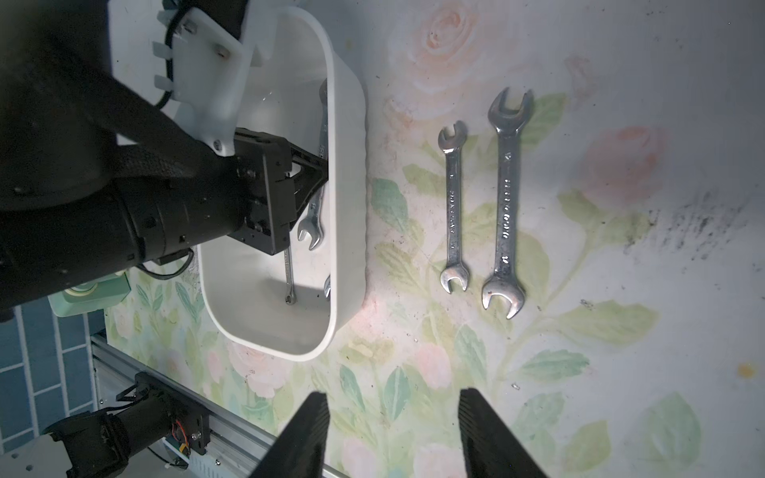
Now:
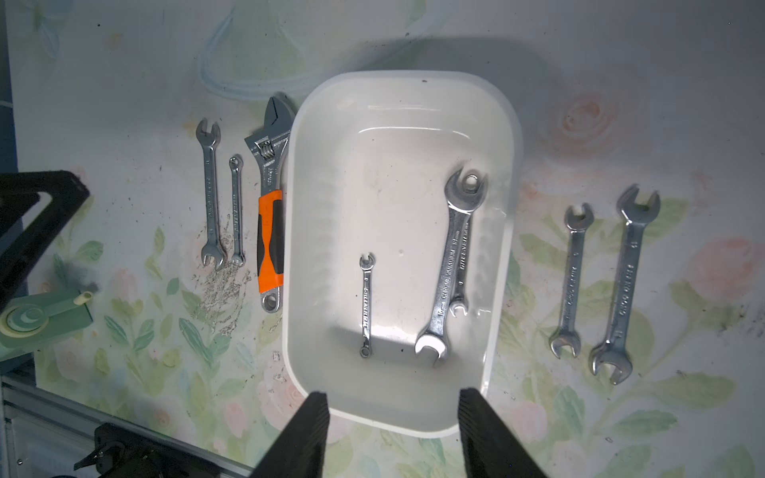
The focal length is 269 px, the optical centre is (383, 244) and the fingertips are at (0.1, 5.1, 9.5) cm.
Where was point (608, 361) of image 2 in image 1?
[496, 291]
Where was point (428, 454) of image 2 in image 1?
[350, 400]
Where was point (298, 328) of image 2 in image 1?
[221, 282]
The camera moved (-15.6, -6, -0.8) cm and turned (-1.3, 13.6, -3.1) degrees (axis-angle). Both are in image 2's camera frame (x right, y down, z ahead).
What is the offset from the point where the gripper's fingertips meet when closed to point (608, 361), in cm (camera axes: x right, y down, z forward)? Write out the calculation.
Match in image 1: (496, 291)
Lens distortion: small
Without the rotation = (496, 291) rotated by (1.3, -13.6, 3.1) degrees = (424, 286)
Parallax in x = 424 - 608 = -184 px
Pixels from centre = 424 - 383 = 41 px
Depth = (focal length * move right - pixels from centre * move ahead) / parallax = (269 * (-15.6) - 41 * (-0.8)) / (-184) = (-4196.4 - (-32.8)) / (-184) = -4163.6 / (-184) = 22.6 cm
Right of the camera ~ 18.9 cm
Down from the camera ~ 9.2 cm
From the fingertips = (right, down, depth) - fingertips = (18.9, 9.2, 22.6) - (0.1, 5.1, 9.5) = (18.8, 4.1, 13.1) cm
Between the fingers? no
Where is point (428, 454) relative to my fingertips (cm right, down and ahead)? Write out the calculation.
Match in image 1: (350, 400)
Lens distortion: small
Without the rotation = (350, 400) rotated by (1.3, -13.6, 3.1) degrees = (274, 398)
Parallax in x = 274 - 428 = -154 px
Pixels from centre = 274 - 383 = -109 px
Depth = (focal length * move right - pixels from centre * move ahead) / parallax = (269 * (-15.6) - (-109) * (-0.8)) / (-154) = (-4196.4 - 87.2) / (-154) = -4283.6 / (-154) = 27.8 cm
Right of the camera ~ 4.7 cm
Down from the camera ~ 20.3 cm
From the fingertips = (right, down, depth) - fingertips = (4.7, 20.3, 27.8) - (0.1, 5.1, 9.5) = (4.6, 15.2, 18.3) cm
Between the fingers? no
